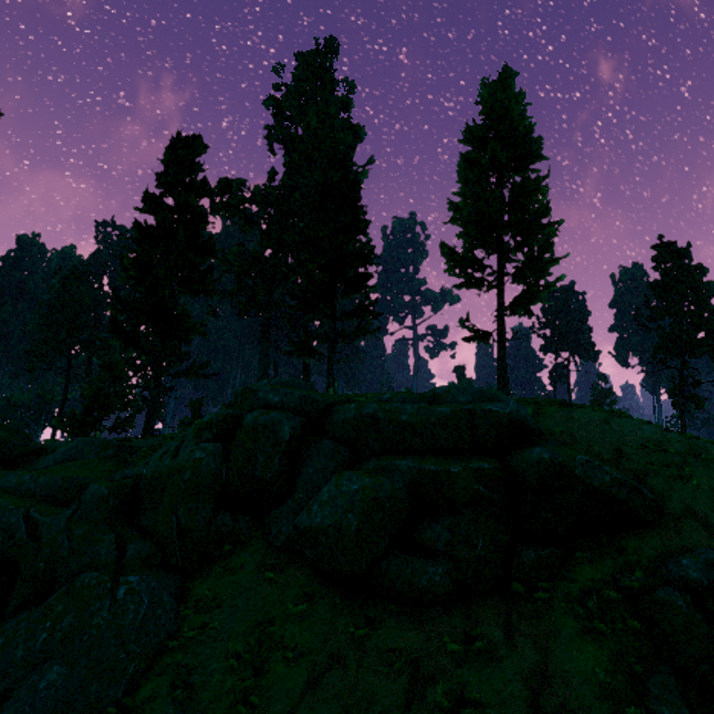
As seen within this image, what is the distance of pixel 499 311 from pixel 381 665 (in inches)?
548

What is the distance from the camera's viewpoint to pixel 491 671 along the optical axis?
28.4 feet

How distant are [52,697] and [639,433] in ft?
50.5

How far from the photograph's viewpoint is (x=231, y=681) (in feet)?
34.1

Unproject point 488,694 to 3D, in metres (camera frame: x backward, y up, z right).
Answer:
(-8.41, -5.85, 2.34)

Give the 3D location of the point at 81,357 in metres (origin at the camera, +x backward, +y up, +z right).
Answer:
(-69.25, 0.06, -35.74)

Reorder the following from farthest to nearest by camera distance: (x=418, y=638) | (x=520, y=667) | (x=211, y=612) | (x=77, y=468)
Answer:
(x=77, y=468) → (x=211, y=612) → (x=418, y=638) → (x=520, y=667)

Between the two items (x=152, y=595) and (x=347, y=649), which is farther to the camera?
(x=152, y=595)

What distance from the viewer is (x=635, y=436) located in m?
13.0

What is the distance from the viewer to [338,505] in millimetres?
10885

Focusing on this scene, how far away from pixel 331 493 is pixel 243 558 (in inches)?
132

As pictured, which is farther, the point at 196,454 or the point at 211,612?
the point at 196,454

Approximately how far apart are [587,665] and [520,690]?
1277mm

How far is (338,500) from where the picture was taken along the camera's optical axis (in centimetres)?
1098

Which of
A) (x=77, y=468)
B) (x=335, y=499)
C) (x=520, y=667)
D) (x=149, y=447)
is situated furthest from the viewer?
(x=149, y=447)

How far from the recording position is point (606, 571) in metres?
9.53

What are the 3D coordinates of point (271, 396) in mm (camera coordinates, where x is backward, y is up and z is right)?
(-15110, -1188, -2445)

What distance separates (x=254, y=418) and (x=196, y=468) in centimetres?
209

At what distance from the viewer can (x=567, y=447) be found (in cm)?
1100

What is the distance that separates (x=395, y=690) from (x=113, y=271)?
264 feet

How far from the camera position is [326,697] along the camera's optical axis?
9.34m

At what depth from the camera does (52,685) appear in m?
11.3

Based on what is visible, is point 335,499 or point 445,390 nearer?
point 335,499
